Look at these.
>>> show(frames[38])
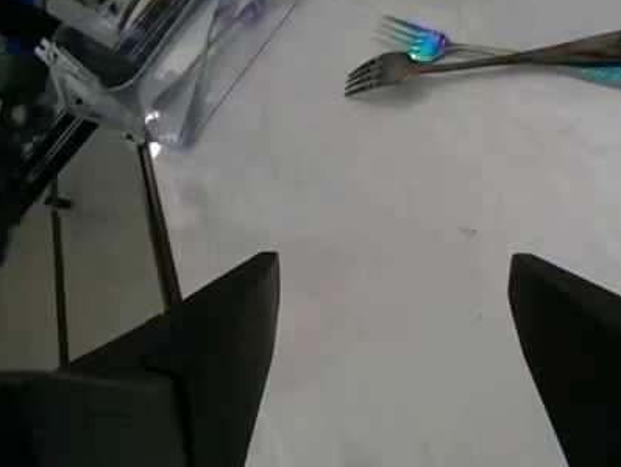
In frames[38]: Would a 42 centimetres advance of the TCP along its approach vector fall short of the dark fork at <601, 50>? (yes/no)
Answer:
No
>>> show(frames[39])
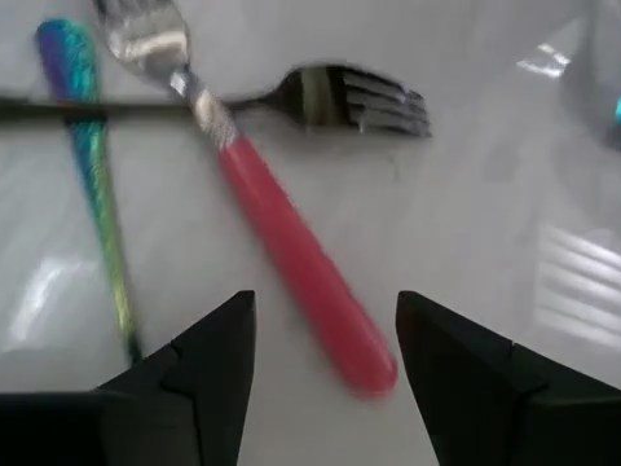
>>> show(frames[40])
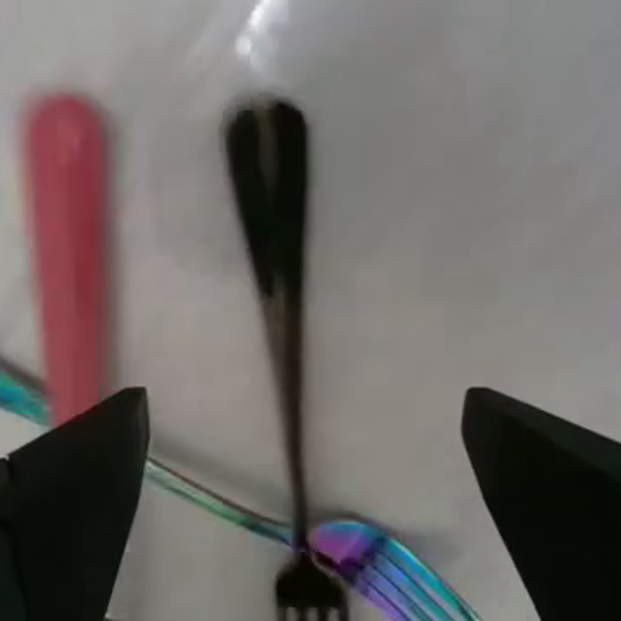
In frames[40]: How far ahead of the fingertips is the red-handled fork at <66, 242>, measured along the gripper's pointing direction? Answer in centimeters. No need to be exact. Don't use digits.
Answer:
Eight centimetres
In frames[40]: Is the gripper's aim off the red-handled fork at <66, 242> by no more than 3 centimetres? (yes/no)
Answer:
No
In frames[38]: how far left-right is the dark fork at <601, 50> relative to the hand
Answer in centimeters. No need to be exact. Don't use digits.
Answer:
Right by twelve centimetres
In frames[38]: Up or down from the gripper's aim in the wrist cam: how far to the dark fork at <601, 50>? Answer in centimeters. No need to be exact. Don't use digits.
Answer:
Up by three centimetres
